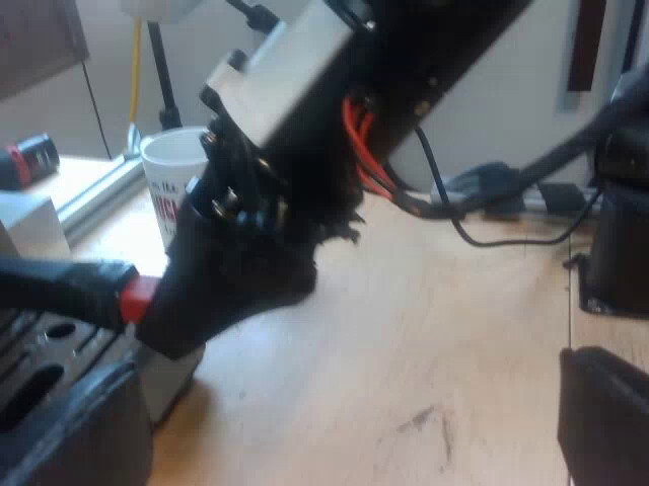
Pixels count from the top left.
Compute the norm of the vector from the white mug at [167, 187] to the tray at [40, 349].
[a] 31.5 centimetres [b] 51.0 centimetres [c] 19.4 centimetres
Answer:
[c] 19.4 centimetres
Am I right that the white mug at [167, 187] is closer to the camera than the tray at [40, 349], or not?
[a] No [b] Yes
Answer:
[a] No
Please report the distance between the lens and the spot at pixel [305, 98].
[a] 20.0 centimetres [b] 40.6 centimetres [c] 82.8 centimetres [d] 9.8 centimetres
Answer:
[a] 20.0 centimetres
Ranking the spot at pixel [570, 420] and the spot at pixel [241, 163] by distance from the camera, which comes out farther?
[a] the spot at pixel [570, 420] [b] the spot at pixel [241, 163]
Answer:
[b] the spot at pixel [241, 163]
Is it the case that the spot at pixel [506, 18] is closer to the camera than the spot at pixel [74, 95]?
[a] Yes [b] No
Answer:
[a] Yes
